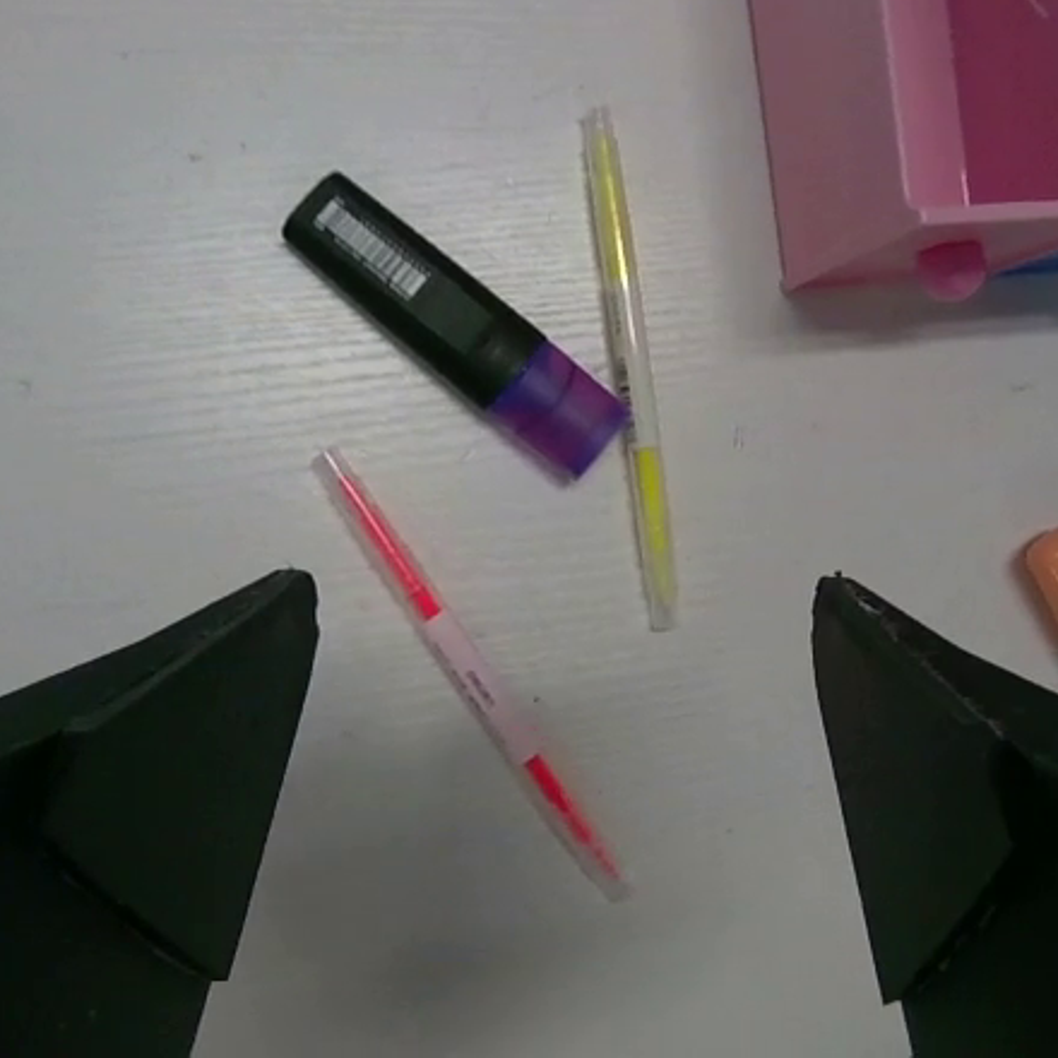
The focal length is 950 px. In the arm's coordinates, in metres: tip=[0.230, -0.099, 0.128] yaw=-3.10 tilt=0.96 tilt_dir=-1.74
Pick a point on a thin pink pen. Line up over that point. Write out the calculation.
Thin pink pen: at (458, 655)
Where the gripper would land: (453, 569)
Error right in the picture ≈ 0.000 m
Error up in the picture ≈ -0.023 m
Picture right, in the arm's axes = (cos(yaw), sin(yaw)) = (cos(-3.10), sin(-3.10)) = (-0.999, -0.042)
Picture up, in the arm's axes = (-sin(yaw), cos(yaw)) = (0.042, -0.999)
Move = error right × picture right + error up × picture up = 0.000 × (-0.999, -0.042) + (-0.023) × (0.042, -0.999) = (-0.001, 0.023) m
Target = tip + move = (0.230, -0.099) + (-0.001, 0.023) = (0.229, -0.076) m
Distance to move = √((-0.001)² + 0.023²) = 0.023 m
Lined up before moving (within 0.02 m)? 0.023 ≥ 0.02, so no
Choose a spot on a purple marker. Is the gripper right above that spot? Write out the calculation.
Purple marker: at (431, 306)
Where the gripper would land: (453, 569)
Error right in the picture ≈ -0.009 m
Error up in the picture ≈ 0.070 m
Picture right, in the arm's axes = (cos(yaw), sin(yaw)) = (cos(-3.10), sin(-3.10)) = (-0.999, -0.042)
Picture up, in the arm's axes = (-sin(yaw), cos(yaw)) = (0.042, -0.999)
Move = error right × picture right + error up × picture up = -0.009 × (-0.999, -0.042) + 0.070 × (0.042, -0.999) = (0.012, -0.070) m
Target = tip + move = (0.230, -0.099) + (0.012, -0.070) = (0.242, -0.169) m
Distance to move = √(0.012² + (-0.070)²) = 0.071 m
Lined up (within 0.02 m)? 0.071 ≥ 0.02, so no
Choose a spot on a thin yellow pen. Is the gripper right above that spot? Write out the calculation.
Thin yellow pen: at (602, 157)
Where the gripper would land: (453, 569)
Error right in the picture ≈ 0.041 m
Error up in the picture ≈ 0.119 m
Picture right, in the arm's axes = (cos(yaw), sin(yaw)) = (cos(-3.10), sin(-3.10)) = (-0.999, -0.042)
Picture up, in the arm's axes = (-sin(yaw), cos(yaw)) = (0.042, -0.999)
Move = error right × picture right + error up × picture up = 0.041 × (-0.999, -0.042) + 0.119 × (0.042, -0.999) = (-0.036, -0.121) m
Target = tip + move = (0.230, -0.099) + (-0.036, -0.121) = (0.194, -0.220) m
Distance to move = √((-0.036)² + (-0.121)²) = 0.126 m
Lined up (within 0.02 m)? 0.126 ≥ 0.02, so no
